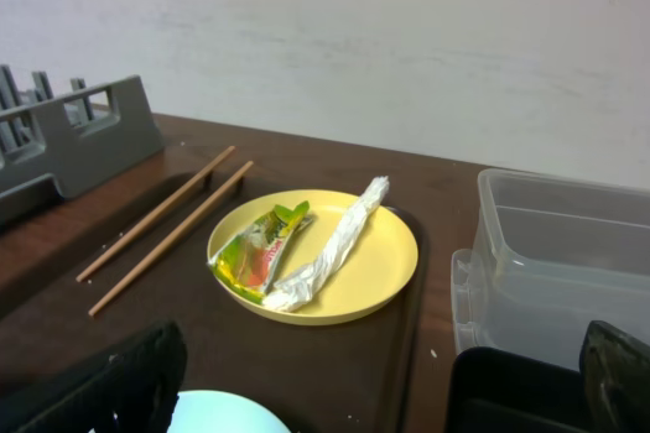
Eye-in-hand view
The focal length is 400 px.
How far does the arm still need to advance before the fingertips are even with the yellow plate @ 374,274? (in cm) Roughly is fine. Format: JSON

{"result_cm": 23}

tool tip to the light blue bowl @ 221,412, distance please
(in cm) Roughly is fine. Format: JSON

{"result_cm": 14}

